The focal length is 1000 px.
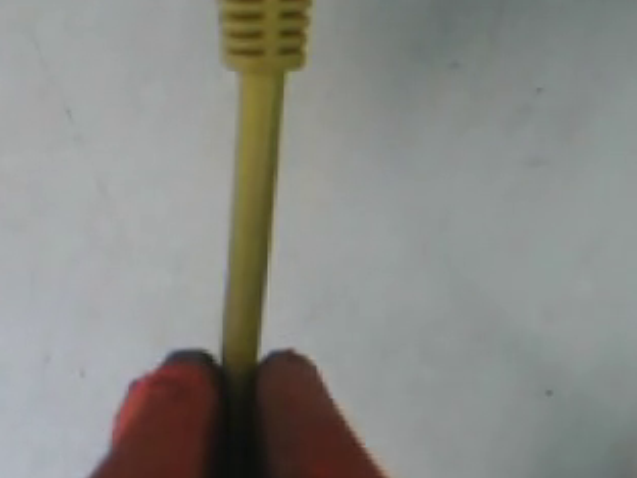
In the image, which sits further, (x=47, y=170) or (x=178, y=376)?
(x=47, y=170)

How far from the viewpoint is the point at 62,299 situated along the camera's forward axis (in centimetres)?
17.8

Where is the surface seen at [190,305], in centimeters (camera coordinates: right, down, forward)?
(-2.3, 1.2, 18.0)

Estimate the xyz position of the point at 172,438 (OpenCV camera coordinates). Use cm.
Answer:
(-1.3, 1.8, 9.3)

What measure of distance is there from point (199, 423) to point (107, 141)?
8.6 cm

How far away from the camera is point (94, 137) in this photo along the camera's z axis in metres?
0.171

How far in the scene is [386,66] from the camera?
17.2 cm

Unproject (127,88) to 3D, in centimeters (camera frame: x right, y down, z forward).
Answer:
(-3.3, -2.6, 16.9)

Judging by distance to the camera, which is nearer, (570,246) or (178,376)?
(178,376)

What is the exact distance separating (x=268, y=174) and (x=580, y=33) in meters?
0.085

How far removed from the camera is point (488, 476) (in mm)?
193

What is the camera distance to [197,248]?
0.582ft

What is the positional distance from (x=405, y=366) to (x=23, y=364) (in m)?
0.069

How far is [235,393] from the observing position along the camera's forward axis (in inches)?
4.25

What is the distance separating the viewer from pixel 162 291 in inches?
7.04

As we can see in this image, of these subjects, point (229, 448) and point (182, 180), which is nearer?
point (229, 448)

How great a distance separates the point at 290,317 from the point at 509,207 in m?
0.043

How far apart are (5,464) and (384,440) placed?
2.74 inches

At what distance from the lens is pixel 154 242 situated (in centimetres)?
17.7

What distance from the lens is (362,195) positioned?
17.8cm

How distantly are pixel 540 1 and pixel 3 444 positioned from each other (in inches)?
4.86
